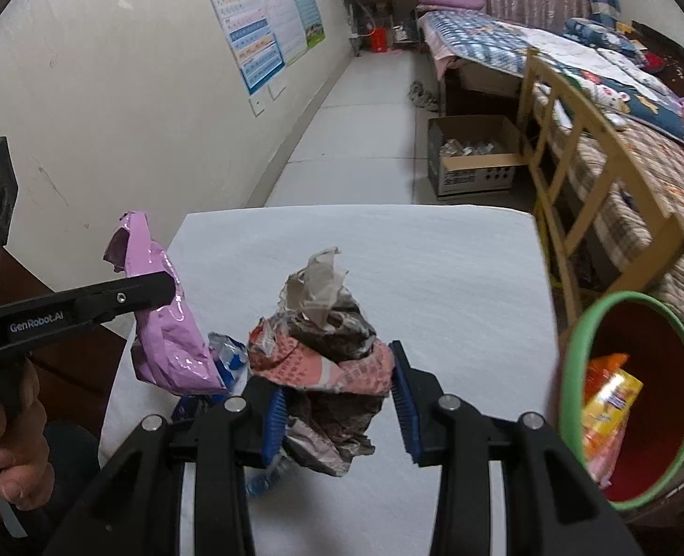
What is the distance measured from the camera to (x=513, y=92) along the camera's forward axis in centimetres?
69.2

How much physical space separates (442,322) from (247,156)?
0.992m

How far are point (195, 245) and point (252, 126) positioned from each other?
0.811 metres

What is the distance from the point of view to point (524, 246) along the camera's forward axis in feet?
0.943

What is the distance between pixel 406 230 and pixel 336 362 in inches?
10.41

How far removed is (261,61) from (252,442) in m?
1.327

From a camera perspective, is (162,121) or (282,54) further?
(282,54)

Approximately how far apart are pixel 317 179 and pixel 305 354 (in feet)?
3.718

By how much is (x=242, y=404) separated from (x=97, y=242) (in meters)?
0.656

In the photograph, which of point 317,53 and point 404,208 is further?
point 317,53

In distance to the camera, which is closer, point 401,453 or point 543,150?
point 401,453

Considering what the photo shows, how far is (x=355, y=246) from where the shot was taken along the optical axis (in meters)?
0.334

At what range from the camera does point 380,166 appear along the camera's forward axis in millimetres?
1102

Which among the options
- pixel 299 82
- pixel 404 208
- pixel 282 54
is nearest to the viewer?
pixel 404 208

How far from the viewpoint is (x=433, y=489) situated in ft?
0.608

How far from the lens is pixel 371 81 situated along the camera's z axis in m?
1.665

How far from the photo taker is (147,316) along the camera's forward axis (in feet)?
0.435

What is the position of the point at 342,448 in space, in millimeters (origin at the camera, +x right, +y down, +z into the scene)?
(0, 67, 98)

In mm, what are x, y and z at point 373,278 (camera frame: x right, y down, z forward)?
(34, 1, 306)

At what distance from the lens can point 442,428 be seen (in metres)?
0.068

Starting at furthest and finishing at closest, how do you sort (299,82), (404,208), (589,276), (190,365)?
1. (299,82)
2. (589,276)
3. (404,208)
4. (190,365)

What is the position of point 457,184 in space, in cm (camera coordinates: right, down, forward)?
(38.8, -31.2, 87.2)

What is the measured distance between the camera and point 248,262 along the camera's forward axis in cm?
35.5
